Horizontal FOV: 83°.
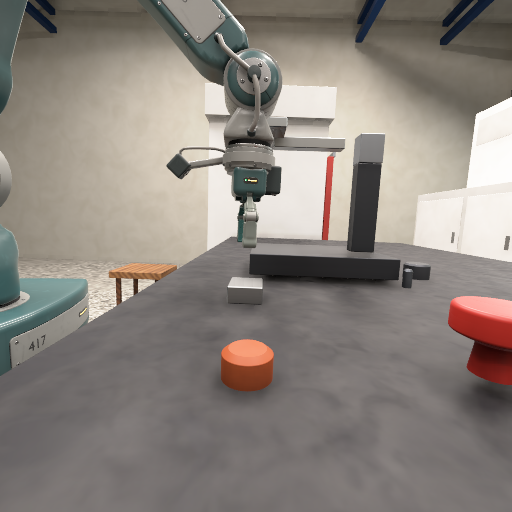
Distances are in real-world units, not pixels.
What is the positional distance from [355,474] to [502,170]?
13.567 ft

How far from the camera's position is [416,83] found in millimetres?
5283

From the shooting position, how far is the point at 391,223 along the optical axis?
5.620 metres

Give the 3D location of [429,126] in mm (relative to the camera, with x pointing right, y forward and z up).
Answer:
(3260, 5376, 2433)

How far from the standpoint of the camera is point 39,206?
5.690 m

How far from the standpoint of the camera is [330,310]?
372mm

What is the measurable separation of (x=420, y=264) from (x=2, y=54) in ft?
2.474

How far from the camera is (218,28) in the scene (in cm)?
33.3

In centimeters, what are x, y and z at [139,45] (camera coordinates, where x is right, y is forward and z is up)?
(-214.9, 527.7, 388.2)

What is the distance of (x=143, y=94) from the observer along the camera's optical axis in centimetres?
538.6

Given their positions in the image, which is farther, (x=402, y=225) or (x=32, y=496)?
(x=402, y=225)

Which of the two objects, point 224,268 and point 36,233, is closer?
point 224,268

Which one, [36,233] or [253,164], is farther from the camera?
[36,233]

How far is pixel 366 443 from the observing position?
0.150m

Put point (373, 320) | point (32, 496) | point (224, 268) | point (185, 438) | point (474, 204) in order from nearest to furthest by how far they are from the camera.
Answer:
point (32, 496)
point (185, 438)
point (373, 320)
point (224, 268)
point (474, 204)

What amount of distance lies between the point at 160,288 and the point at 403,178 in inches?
239.02

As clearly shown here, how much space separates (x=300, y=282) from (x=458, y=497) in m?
0.414

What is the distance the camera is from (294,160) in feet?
5.626

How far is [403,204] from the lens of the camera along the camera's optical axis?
5569mm

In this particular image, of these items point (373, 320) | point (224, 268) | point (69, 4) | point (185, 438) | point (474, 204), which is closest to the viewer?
point (185, 438)

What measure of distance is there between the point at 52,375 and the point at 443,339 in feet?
1.136

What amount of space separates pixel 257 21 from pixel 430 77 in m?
3.330

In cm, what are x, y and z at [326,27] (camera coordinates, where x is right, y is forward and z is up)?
(127.8, 518.6, 414.2)
